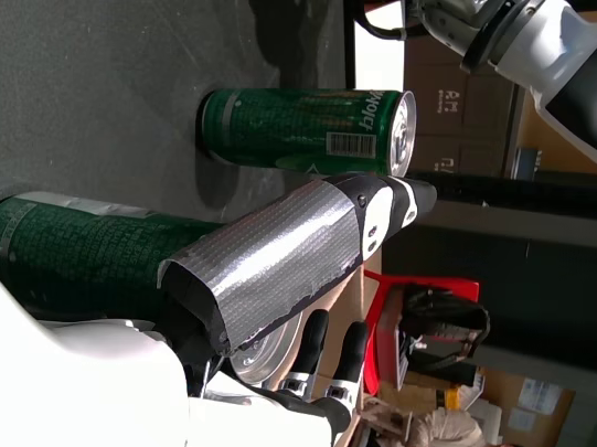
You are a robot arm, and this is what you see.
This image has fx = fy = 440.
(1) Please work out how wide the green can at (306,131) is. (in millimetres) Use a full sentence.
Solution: In reality, the green can at (306,131) is 47 mm wide.
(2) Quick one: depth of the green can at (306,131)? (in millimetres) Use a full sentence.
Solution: Measured from the camera, the green can at (306,131) is 245 mm away.
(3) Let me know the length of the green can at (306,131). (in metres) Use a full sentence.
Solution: In the real world, the longest dimension of the green can at (306,131) is about 0.131 m.
